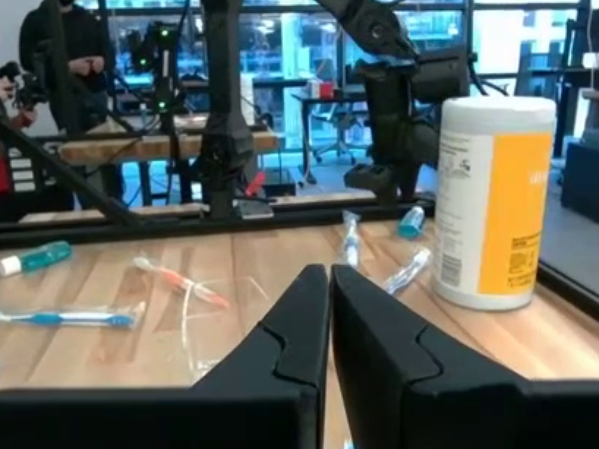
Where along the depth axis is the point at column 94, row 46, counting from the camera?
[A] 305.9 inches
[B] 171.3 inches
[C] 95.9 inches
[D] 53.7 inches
[C] 95.9 inches

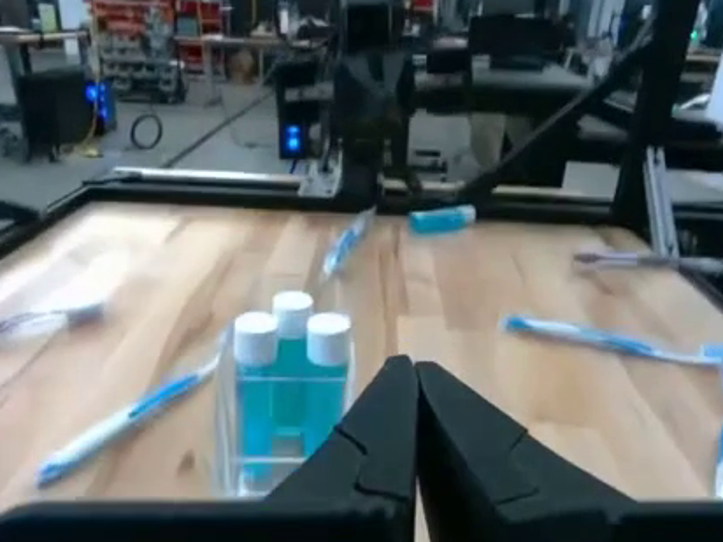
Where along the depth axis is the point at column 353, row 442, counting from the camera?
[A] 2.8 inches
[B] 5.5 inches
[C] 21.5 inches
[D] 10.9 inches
[A] 2.8 inches

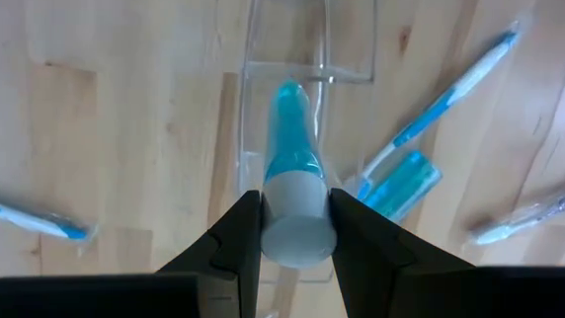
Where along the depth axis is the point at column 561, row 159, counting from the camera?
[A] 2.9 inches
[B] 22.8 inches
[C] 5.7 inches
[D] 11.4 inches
[D] 11.4 inches

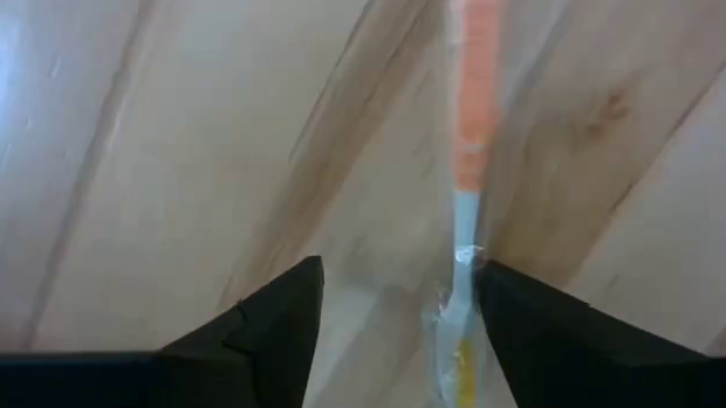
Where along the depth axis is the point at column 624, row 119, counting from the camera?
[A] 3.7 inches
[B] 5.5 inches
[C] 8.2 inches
[A] 3.7 inches

